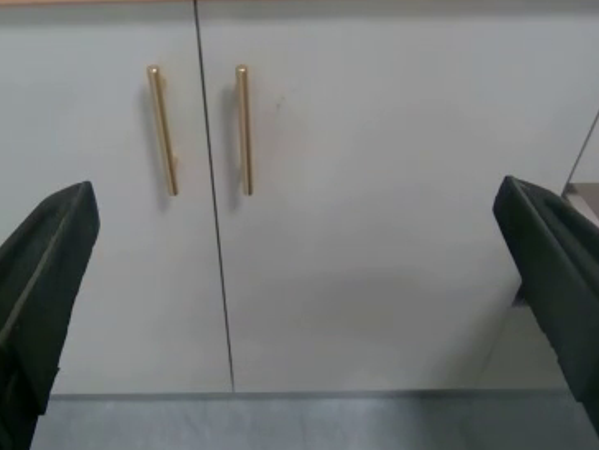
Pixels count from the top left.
What's the distance to point (394, 18) from the camera position (m)? No need to be exact.

It's roughly 0.40 meters from the lens.

Which is more close to camera, point (339, 290) or point (451, 379)?

Going with point (339, 290).

How far from the camera would you say point (558, 103) is (m)? No need to be exact.

Its depth is about 0.46 meters.

What distance separates point (282, 201) from the camera (m)? No need to be exact.

0.51 meters or so.

What's the depth of point (303, 45) in this frame (m)? No need to be exact.

0.41 meters.

So how far away from us is point (325, 432) in this picture (m)? No need to be exact.

Close to 0.86 meters.

Based on this photo, what's the distance between point (558, 103) and point (282, 201) (m)? No need to be exact.

About 0.25 meters, straight-line.

